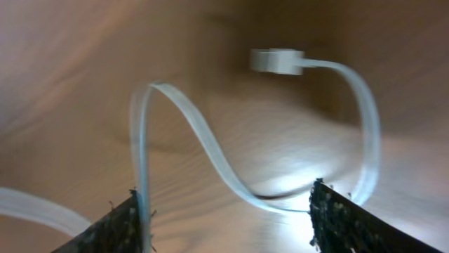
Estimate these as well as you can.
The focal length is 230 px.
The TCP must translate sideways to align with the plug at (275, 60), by 3.1 centimeters right.
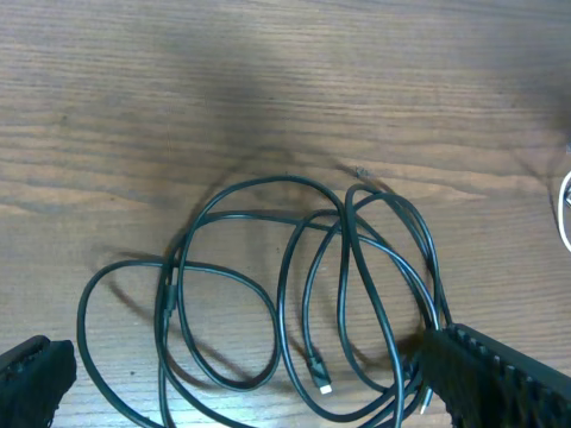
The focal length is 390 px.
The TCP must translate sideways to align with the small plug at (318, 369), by 5.3 centimeters right.
